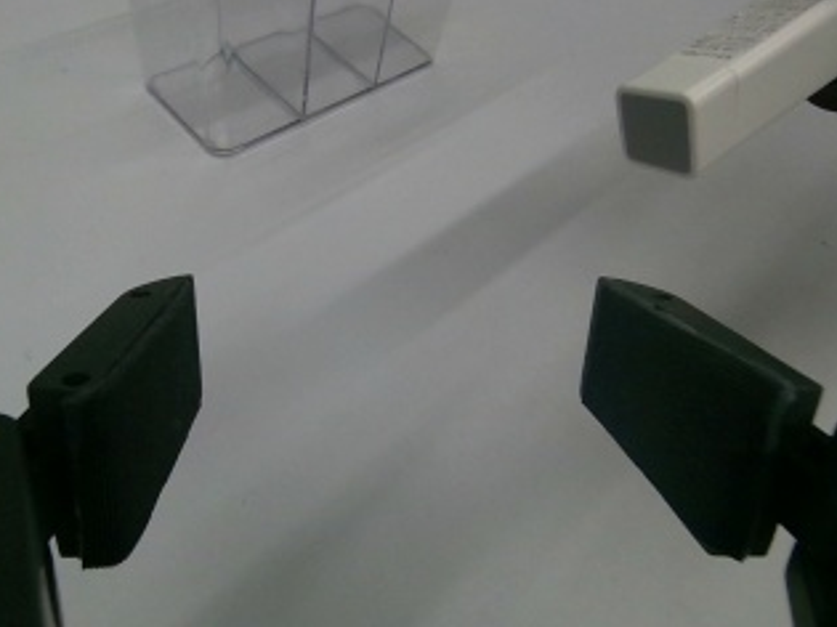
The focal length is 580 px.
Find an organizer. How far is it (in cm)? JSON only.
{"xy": [259, 57], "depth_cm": 20.5}
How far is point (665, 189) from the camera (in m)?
0.253
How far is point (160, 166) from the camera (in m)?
0.222
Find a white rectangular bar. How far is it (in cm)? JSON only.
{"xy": [734, 81], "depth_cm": 11.1}
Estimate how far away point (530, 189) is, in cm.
24.1
